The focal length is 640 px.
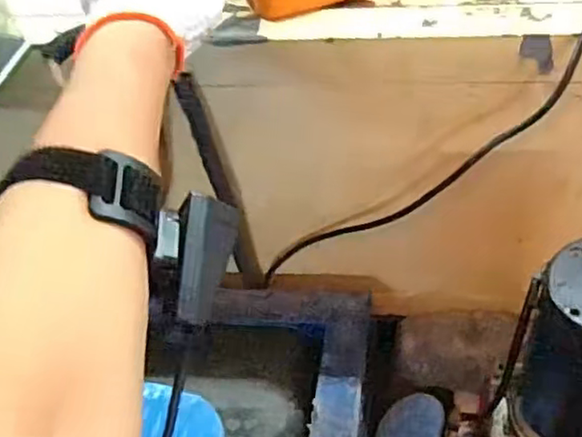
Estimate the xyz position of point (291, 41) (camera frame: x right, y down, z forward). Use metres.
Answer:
(0.003, -0.126, 0.480)

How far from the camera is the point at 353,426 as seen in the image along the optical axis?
541 millimetres

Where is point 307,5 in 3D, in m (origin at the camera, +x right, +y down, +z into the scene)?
(0.015, -0.152, 0.482)

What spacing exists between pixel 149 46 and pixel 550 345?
13.29 inches

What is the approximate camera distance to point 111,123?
1.002 ft

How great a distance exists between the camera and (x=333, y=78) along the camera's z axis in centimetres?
49.7

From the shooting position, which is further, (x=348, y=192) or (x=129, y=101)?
(x=348, y=192)

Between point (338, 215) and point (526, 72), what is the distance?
206 mm

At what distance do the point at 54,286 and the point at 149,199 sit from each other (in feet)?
0.223

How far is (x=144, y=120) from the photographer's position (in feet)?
1.050

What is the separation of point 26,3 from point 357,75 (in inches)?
9.92

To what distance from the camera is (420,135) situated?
521 millimetres

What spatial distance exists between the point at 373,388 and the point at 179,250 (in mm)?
460

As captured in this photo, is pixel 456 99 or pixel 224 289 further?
pixel 224 289

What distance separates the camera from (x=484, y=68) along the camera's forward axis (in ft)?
1.536

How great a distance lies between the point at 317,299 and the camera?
2.121 feet

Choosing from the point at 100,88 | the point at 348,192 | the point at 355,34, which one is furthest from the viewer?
the point at 348,192

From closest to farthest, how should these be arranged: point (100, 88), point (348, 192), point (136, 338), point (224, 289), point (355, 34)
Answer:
point (136, 338)
point (100, 88)
point (355, 34)
point (348, 192)
point (224, 289)

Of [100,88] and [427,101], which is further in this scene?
[427,101]

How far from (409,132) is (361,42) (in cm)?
8.6

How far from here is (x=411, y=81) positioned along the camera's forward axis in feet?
1.598

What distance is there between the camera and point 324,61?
487mm

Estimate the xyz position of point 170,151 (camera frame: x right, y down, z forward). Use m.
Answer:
(-0.100, -0.056, 0.575)
